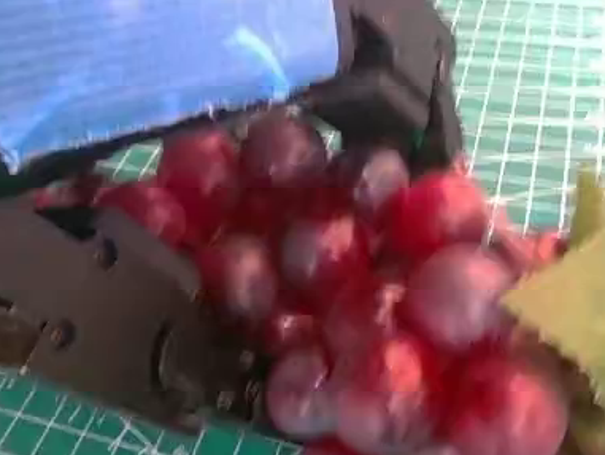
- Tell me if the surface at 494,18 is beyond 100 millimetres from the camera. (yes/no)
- Yes
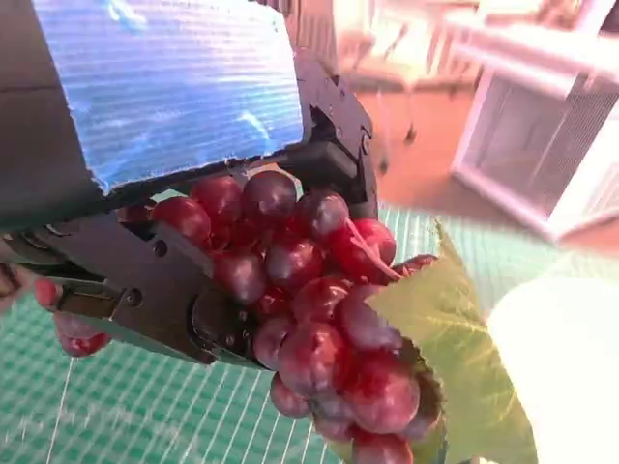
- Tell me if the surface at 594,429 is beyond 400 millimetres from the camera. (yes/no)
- No
